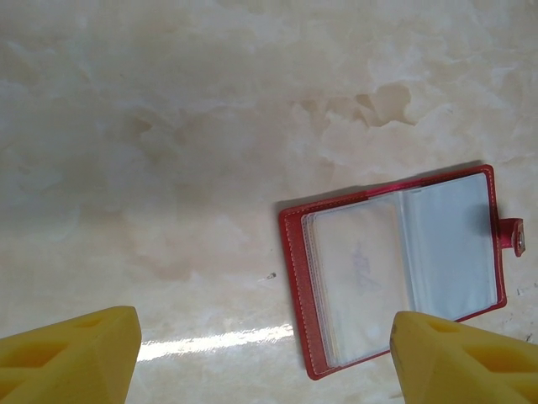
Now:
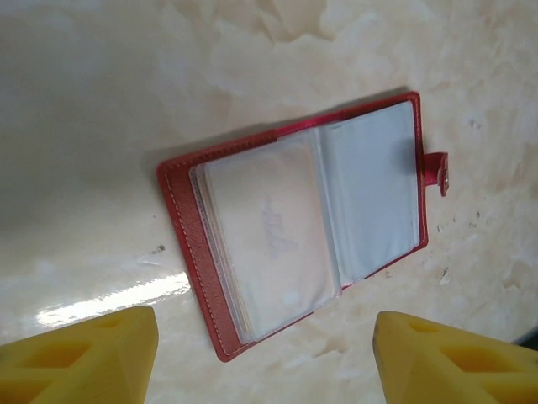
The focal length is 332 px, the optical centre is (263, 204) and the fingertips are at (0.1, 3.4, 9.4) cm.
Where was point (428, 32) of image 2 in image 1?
[500, 117]
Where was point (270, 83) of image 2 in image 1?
[364, 156]
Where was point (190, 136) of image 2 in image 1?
[303, 193]
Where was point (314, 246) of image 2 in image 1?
[395, 289]
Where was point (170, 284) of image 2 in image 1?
[277, 305]
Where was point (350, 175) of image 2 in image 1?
[428, 232]
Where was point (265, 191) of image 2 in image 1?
[357, 238]
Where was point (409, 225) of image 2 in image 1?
[486, 283]
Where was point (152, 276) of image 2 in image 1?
[265, 297]
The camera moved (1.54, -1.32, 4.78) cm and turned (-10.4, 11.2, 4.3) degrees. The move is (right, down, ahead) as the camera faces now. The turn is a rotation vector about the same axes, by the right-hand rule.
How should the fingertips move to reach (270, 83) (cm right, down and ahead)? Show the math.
Match in image 1: (364, 156)
Lens distortion: small
Without the rotation = (364, 156) rotated by (10.4, -11.2, -4.3) degrees = (293, 90)
Parallax in x = 293 - 270 = 23 px
Pixels from centre = 293 - 263 = 30 px
Depth = (focal length * move right - pixels from centre * move ahead) / parallax = (332 * 1.54 - 30 * 4.78) / 23 = (511.28 - 143.4) / 23 = 367.88 / 23 = 16.0 cm
Right of the camera = (x - centre x) * depth / focal length = (270 - 263) * 16.0 / 332 = 0.3 cm
Down from the camera = (y - centre y) * depth / focal length = (83 - 204) * 16.0 / 332 = -5.8 cm
From the fingertips = (right, down, depth) - fingertips = (0.3, -5.8, 16.0) - (0.1, 3.4, 9.4) = (0.2, -9.2, 6.6) cm
Between the fingers? no
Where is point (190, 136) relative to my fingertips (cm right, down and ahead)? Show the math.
Match in image 1: (303, 193)
Lens distortion: small
Without the rotation = (303, 193) rotated by (10.4, -11.2, -4.3) degrees = (235, 131)
Parallax in x = 235 - 190 = 45 px
Pixels from centre = 235 - 263 = -28 px
Depth = (focal length * move right - pixels from centre * move ahead) / parallax = (332 * 1.54 - (-28) * 4.78) / 45 = (511.28 - (-133.84)) / 45 = 645.12 / 45 = 14.3 cm
Right of the camera = (x - centre x) * depth / focal length = (190 - 263) * 14.3 / 332 = -3.1 cm
Down from the camera = (y - centre y) * depth / focal length = (136 - 204) * 14.3 / 332 = -2.9 cm
From the fingertips = (right, down, depth) - fingertips = (-3.1, -2.9, 14.3) - (0.1, 3.4, 9.4) = (-3.2, -6.3, 4.9) cm
Between the fingers? no
